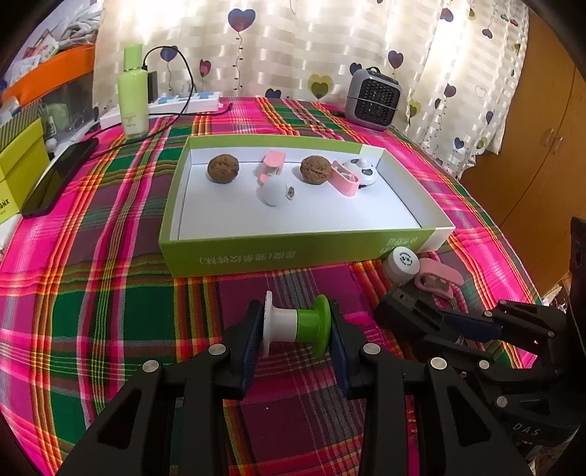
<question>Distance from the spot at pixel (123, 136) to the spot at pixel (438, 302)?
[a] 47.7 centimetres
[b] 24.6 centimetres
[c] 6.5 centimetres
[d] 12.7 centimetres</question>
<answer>a</answer>
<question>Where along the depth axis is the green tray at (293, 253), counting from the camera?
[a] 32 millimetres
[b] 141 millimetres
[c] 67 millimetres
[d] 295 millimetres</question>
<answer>b</answer>
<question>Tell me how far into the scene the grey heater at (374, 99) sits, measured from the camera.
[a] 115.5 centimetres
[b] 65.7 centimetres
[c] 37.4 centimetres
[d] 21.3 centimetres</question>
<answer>c</answer>
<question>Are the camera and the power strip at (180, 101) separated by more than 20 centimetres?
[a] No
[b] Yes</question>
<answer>b</answer>
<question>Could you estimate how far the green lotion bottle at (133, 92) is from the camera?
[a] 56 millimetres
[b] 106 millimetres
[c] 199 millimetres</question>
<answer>c</answer>
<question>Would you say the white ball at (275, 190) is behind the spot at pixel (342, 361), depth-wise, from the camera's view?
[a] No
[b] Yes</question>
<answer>b</answer>
